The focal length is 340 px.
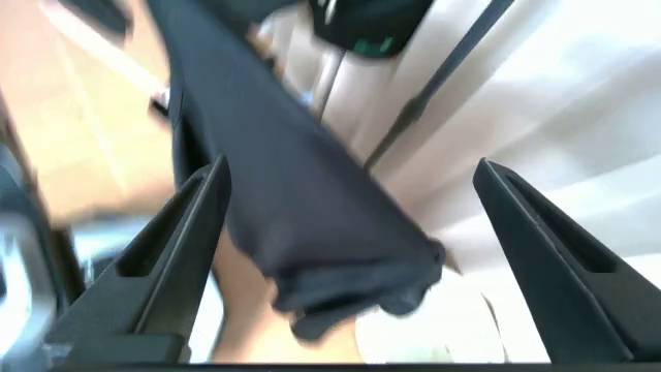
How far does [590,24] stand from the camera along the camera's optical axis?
0.486 m

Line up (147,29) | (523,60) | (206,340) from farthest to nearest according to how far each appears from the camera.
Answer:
(147,29), (206,340), (523,60)

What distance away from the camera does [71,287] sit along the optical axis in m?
0.364

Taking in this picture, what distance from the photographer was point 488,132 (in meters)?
0.742

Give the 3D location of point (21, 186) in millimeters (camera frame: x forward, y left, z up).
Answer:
(363, 340, 1)

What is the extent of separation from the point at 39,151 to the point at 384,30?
47.19 inches

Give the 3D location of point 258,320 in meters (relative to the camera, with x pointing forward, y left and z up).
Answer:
(1.139, 0.239, -0.458)

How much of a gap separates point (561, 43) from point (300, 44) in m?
0.884

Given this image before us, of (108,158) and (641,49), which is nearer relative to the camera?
(641,49)

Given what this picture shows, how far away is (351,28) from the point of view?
2.494ft

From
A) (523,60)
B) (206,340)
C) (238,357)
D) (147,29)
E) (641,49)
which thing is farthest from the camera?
(147,29)

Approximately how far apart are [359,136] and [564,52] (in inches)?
30.12

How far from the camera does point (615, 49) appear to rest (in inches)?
18.81

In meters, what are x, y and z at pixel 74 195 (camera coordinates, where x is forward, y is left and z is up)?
(1.110, 0.856, -0.030)

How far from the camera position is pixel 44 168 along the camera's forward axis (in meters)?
1.112

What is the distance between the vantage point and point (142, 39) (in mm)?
1332

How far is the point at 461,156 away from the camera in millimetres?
853

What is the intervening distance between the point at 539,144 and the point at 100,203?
1288mm

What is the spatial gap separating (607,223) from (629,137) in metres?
0.170

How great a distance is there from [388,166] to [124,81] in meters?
1.051

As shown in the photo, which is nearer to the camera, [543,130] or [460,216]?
[543,130]

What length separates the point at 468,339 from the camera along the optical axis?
109.7 cm
